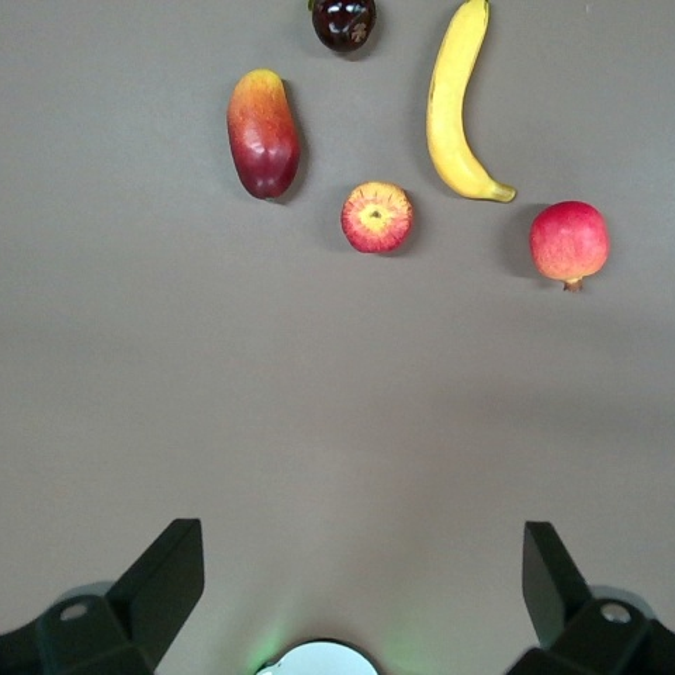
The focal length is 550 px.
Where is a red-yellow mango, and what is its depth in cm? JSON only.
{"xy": [262, 131], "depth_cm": 51.9}
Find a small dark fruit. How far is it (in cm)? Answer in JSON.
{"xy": [342, 23], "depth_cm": 50.0}
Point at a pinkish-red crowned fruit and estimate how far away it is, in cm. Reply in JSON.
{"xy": [567, 242], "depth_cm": 50.7}
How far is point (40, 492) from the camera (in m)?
0.681
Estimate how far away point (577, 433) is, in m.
0.623
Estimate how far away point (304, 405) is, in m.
0.636
